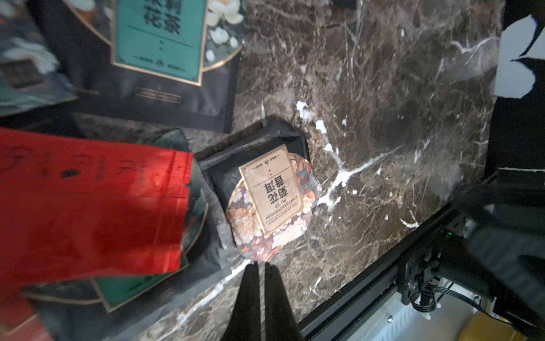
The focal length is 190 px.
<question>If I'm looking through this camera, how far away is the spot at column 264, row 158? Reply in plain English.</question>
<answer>Along the camera's viewing axis, the spot at column 264, row 158 is 12.9 centimeters out.</answer>
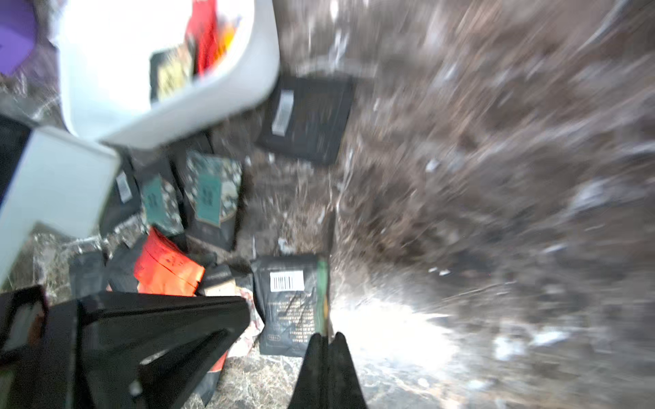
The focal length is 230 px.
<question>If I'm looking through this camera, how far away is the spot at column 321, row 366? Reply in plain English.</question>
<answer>Along the camera's viewing axis, the spot at column 321, row 366 is 7.1 centimeters out.</answer>
